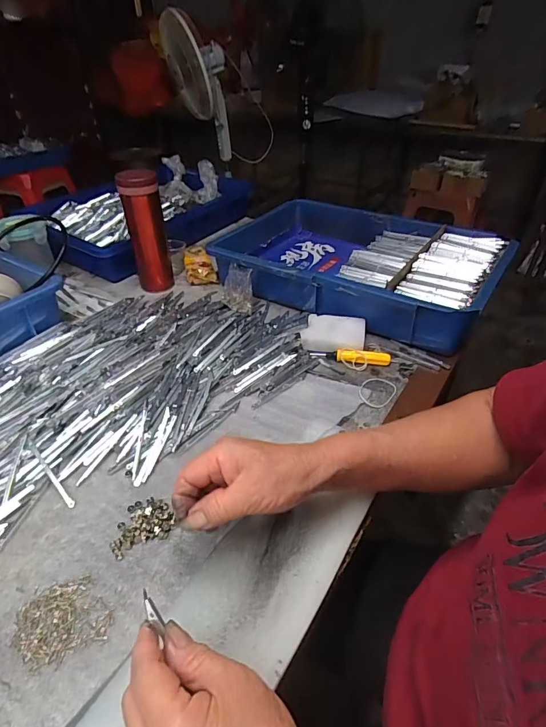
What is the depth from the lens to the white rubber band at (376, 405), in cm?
49.4
